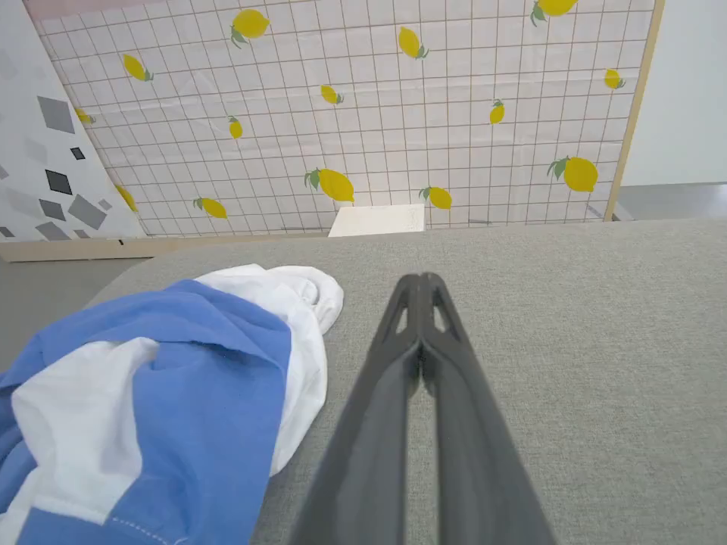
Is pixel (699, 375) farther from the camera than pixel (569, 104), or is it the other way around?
pixel (569, 104)
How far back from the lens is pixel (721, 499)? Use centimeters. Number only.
16.9
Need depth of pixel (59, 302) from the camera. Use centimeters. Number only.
110.8
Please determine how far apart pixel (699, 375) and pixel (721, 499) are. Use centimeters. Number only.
8.2
